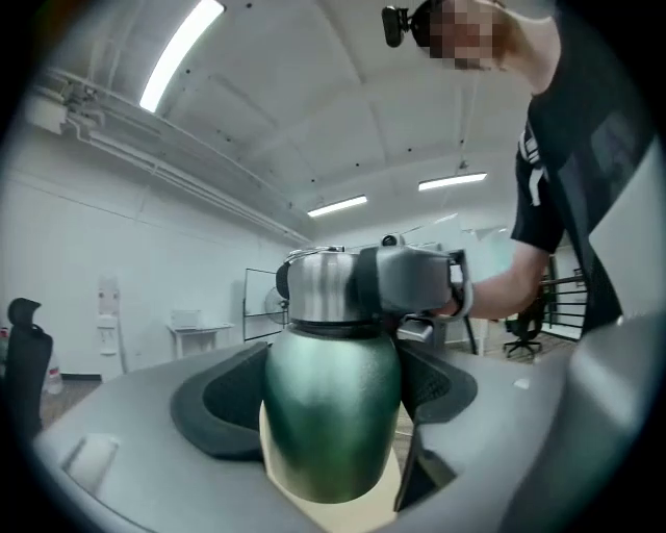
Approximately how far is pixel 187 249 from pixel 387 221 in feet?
13.670

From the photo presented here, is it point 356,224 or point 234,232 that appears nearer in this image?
point 234,232

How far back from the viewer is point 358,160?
277.8 cm

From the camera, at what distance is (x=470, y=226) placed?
113.03 inches

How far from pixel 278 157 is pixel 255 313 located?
3032 mm

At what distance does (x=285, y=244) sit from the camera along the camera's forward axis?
13.773 feet

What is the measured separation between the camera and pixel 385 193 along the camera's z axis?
3.633 m

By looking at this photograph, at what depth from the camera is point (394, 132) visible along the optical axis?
6.897ft

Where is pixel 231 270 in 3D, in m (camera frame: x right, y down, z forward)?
(-1.922, 0.092, 2.671)

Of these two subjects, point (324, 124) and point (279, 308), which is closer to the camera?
point (324, 124)

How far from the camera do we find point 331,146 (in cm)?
241.7

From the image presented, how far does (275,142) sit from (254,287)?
269.0cm

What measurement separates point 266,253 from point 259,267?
1.344 feet

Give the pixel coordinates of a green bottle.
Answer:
[331,407]

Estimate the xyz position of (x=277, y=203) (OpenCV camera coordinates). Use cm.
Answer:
(-144.8, -160.5, 379.4)

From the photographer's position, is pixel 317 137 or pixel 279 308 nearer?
pixel 317 137

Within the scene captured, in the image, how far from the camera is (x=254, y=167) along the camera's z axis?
2695 millimetres

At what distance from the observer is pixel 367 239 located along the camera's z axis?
386.8cm
